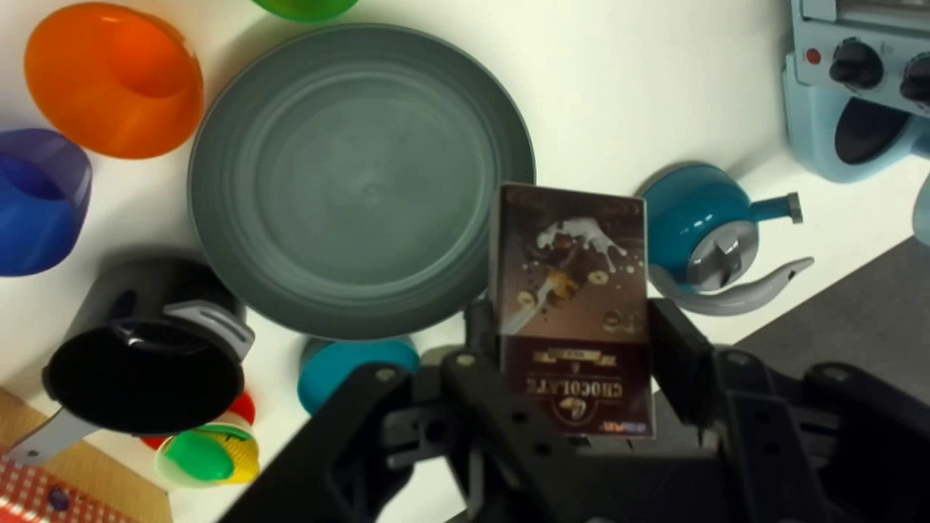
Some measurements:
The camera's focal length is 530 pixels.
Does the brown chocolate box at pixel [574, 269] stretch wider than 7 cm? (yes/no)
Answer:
no
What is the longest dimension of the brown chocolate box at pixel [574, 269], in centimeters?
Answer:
Roughly 7.0 cm at its longest.
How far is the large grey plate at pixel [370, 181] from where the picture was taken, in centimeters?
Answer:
Estimated at 42.2 cm.
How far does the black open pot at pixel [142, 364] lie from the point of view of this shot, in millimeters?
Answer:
Looks like 424 mm.
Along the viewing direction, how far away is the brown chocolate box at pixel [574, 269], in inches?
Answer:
Roughly 6.0 in from the viewpoint.
